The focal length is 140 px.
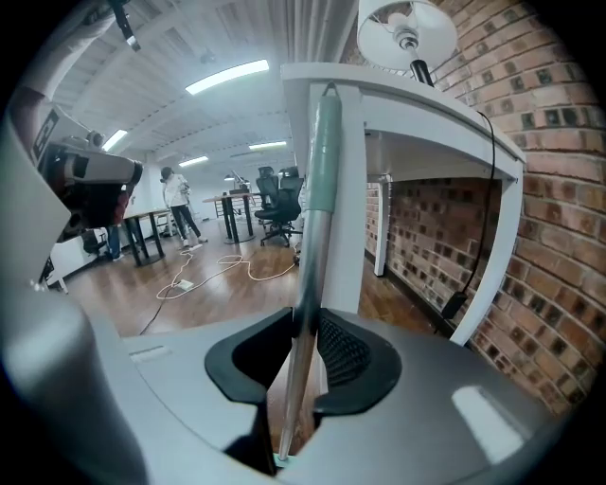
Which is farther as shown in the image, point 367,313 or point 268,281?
point 268,281

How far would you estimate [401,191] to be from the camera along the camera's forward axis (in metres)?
0.74

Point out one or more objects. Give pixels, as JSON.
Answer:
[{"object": "desk", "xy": [426, 107]}]

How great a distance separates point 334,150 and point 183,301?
4.194 feet

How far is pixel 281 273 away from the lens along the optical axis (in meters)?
1.18

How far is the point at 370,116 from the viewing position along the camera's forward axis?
0.356 ft

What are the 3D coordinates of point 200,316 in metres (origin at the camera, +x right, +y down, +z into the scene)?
(-0.640, 0.489, 0.692)

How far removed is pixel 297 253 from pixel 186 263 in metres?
1.41

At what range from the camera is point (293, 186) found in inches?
81.11

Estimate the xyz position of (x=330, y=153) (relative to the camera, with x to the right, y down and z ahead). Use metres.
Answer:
(0.017, -0.056, 0.087)

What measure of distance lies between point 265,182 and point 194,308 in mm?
2363

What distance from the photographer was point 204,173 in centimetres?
452.3

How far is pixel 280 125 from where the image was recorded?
3.75m

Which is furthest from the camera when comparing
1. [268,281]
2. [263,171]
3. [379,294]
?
[263,171]

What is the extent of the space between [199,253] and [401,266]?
234.9 centimetres

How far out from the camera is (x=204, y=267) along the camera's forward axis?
135.4 centimetres

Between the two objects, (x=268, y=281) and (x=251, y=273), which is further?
(x=251, y=273)

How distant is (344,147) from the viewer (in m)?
0.11
